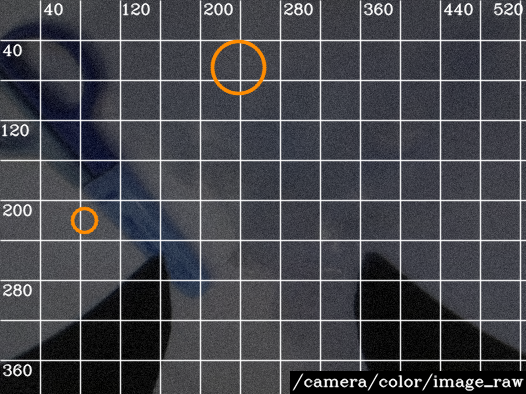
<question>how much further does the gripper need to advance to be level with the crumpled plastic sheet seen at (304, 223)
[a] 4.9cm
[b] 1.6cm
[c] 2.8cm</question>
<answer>a</answer>
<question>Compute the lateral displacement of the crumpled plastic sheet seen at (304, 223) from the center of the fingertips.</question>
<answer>2.0cm right</answer>
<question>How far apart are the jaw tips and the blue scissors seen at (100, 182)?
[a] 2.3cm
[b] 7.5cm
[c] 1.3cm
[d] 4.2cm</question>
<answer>b</answer>
